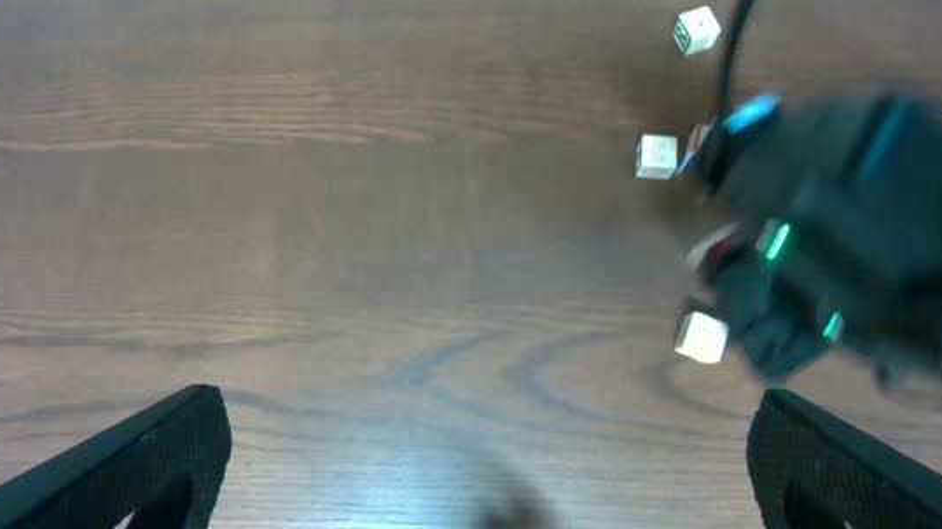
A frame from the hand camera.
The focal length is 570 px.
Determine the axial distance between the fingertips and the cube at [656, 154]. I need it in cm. Estimated 39.7 cm.
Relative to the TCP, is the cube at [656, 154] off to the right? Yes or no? yes
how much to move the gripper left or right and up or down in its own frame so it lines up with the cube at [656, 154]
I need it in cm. You'd move 15.1 cm to the right and 9.8 cm down.
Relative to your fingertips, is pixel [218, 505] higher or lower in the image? Pixel [218, 505] is lower in the image.
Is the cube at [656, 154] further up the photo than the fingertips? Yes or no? Yes.
